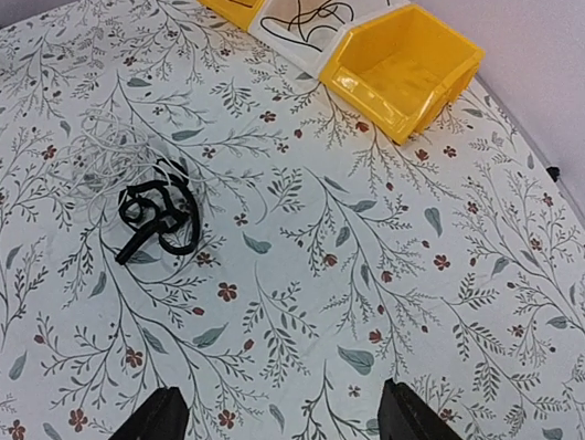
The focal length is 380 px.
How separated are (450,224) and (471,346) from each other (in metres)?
0.124

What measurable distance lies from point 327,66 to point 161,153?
0.200 meters

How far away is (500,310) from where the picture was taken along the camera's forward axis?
322 mm

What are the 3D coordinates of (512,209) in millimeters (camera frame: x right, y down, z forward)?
(252, -11, 380)

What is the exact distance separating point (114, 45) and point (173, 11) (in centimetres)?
11.0

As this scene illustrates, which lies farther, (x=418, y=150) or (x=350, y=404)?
(x=418, y=150)

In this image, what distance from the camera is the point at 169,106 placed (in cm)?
39.5

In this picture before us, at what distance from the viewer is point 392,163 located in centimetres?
38.9

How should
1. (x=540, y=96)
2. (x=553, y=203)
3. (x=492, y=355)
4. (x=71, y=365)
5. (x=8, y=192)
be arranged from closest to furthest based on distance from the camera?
(x=71, y=365) < (x=492, y=355) < (x=8, y=192) < (x=553, y=203) < (x=540, y=96)

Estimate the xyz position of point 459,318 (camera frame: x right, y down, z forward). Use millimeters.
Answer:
(154, 91, 315)

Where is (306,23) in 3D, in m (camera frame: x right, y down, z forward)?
(0.022, -0.275, 0.481)

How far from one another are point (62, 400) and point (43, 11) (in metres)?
0.676

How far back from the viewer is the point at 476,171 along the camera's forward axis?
398mm

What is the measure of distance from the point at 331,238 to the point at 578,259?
1.018 ft

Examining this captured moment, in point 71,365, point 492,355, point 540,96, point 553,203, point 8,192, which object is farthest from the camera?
point 540,96

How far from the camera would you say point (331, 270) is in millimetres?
326

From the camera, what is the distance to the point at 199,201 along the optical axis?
343mm

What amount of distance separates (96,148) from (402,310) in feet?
1.130

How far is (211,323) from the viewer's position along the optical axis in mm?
292

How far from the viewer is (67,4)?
0.494 metres

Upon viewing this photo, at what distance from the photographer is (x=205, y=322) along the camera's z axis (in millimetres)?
292

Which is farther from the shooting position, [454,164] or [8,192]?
[454,164]

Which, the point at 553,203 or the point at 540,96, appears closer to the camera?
the point at 553,203
